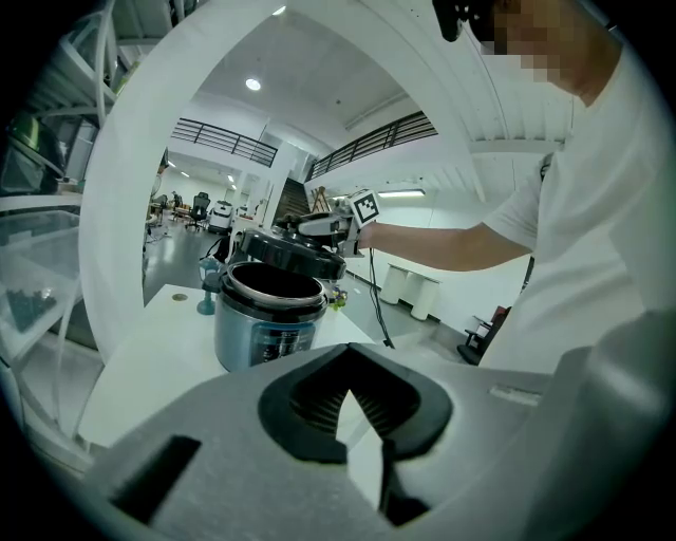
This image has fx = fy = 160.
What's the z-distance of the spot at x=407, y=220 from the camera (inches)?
138.2
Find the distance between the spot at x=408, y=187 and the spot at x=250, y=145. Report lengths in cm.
554.2
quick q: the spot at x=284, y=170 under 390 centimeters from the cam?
yes
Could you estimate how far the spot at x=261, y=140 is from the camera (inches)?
194.7
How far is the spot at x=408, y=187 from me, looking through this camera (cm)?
331.4
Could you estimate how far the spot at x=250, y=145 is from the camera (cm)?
442.9
